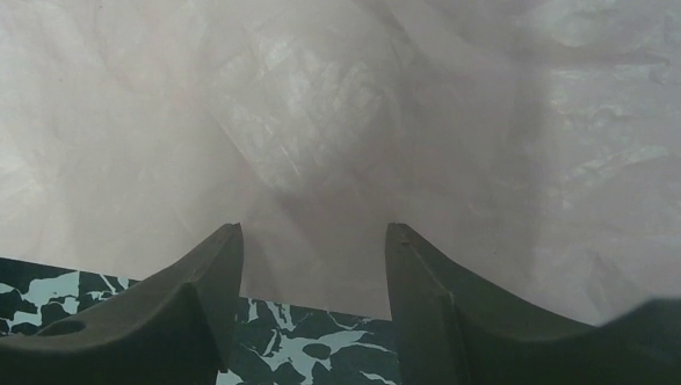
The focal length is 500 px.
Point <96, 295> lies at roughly 19 cm from the camera.
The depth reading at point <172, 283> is 10 cm.
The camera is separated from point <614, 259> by 14 cm.
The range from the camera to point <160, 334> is 7 cm.
